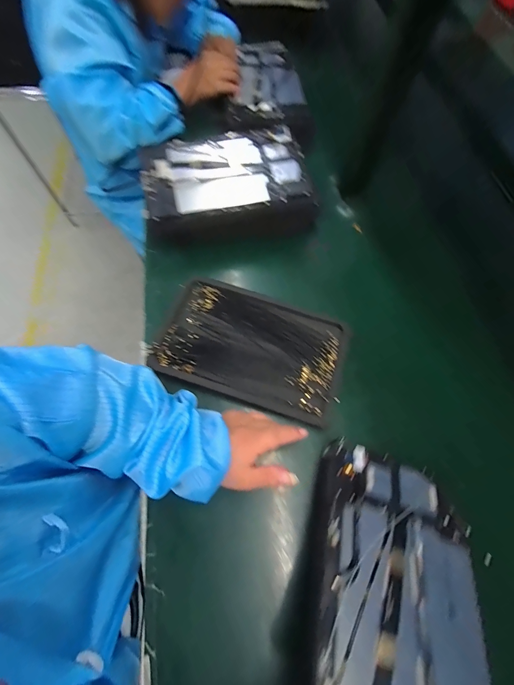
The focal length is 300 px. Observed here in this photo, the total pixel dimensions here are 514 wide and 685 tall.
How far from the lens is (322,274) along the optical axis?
695 mm

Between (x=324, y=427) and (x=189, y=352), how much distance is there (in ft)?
0.658

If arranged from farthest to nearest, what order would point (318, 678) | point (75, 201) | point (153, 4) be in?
point (75, 201) → point (153, 4) → point (318, 678)

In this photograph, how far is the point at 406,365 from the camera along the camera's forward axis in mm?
665

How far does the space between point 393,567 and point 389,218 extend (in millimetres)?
617

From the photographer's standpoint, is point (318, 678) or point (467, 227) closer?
point (318, 678)

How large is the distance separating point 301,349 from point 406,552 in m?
0.243

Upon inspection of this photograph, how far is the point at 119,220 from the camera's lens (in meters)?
0.791

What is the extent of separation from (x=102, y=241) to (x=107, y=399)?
1453 millimetres

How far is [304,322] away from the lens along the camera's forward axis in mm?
431

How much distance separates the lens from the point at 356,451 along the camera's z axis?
1.091 feet

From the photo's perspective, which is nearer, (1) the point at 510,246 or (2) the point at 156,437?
(2) the point at 156,437

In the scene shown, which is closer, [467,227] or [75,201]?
[467,227]

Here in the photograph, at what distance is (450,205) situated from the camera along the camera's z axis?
605 millimetres

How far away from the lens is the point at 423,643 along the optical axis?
0.244m

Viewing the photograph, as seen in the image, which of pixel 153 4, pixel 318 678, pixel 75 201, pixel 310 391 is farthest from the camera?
pixel 75 201

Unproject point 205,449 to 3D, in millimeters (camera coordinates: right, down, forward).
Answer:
(-52, 109, 304)

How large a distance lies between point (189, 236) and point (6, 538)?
1.250ft

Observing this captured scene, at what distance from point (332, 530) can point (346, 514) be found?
0.071ft

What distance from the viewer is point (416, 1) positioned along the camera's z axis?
317 millimetres

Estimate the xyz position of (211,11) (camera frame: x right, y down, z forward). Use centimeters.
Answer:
(-10.4, -74.6, 67.1)

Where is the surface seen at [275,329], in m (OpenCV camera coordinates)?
(0.026, -0.019, 0.422)

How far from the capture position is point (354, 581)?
0.848 feet
